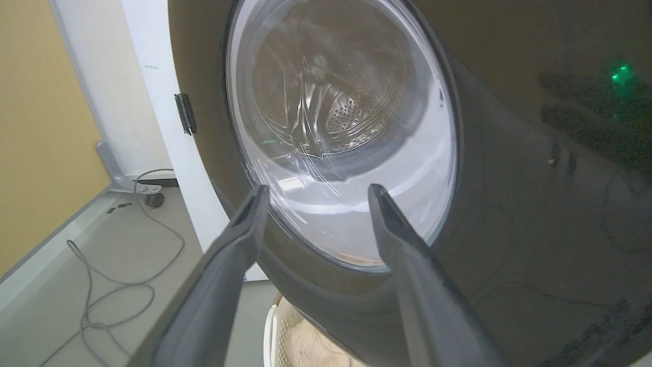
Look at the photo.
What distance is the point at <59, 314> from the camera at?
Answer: roughly 0.587 m
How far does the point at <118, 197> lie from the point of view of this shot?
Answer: roughly 1.006 m
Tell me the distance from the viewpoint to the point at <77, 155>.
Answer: roughly 0.813 m
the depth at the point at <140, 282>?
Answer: roughly 0.673 m
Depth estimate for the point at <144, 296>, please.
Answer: roughly 0.633 m
